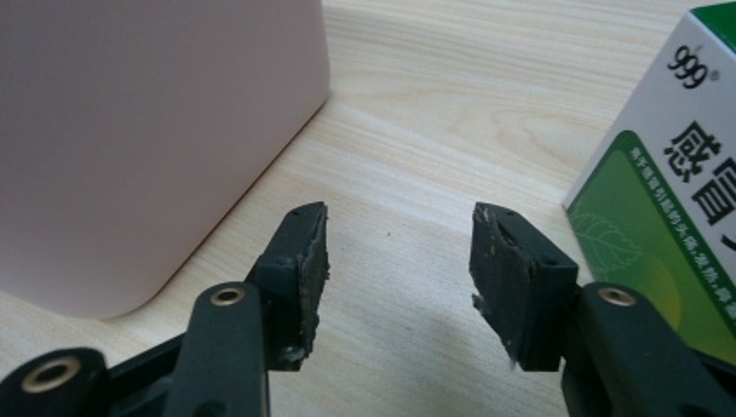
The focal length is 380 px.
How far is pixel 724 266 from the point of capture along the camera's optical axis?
78 mm

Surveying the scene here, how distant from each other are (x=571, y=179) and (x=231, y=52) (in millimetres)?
135

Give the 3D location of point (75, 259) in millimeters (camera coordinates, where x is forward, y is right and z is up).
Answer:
(98, -76, -13)

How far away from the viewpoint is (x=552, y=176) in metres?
0.153

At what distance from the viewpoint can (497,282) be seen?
8.4 centimetres

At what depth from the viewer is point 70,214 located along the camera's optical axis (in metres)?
0.090

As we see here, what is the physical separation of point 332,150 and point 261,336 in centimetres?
11.8

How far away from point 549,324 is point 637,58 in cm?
19.0

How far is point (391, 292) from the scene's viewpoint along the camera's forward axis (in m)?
0.128

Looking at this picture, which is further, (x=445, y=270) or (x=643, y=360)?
(x=445, y=270)

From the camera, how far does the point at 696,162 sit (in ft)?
0.274

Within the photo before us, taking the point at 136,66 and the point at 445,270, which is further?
the point at 445,270

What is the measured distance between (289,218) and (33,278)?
0.215 ft

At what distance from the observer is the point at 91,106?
0.085 meters

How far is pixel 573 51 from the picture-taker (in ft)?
0.658

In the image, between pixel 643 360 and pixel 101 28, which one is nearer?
pixel 643 360

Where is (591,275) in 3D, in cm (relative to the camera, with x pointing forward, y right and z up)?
(12.8, 7.7, -2.2)

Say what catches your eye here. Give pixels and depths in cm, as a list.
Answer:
- green-and-white medicine carton [669, 209]: 9.2 cm
